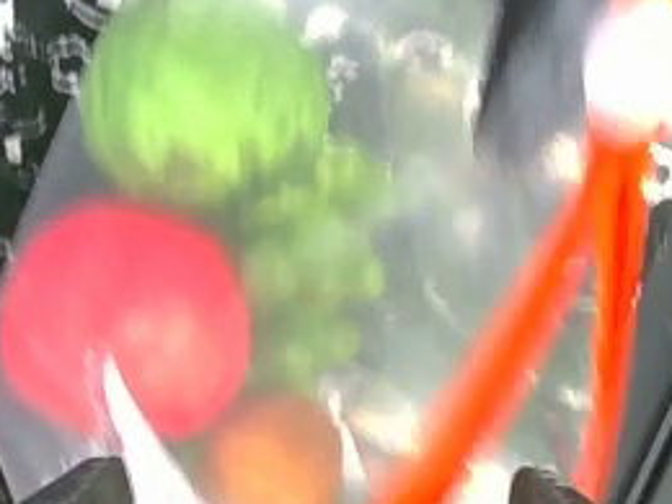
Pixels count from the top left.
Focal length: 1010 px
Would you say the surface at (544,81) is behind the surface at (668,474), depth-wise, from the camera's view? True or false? false
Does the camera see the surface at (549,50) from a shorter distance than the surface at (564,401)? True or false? true
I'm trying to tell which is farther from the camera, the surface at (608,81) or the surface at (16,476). the surface at (16,476)
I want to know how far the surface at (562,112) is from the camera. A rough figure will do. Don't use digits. sixteen centimetres
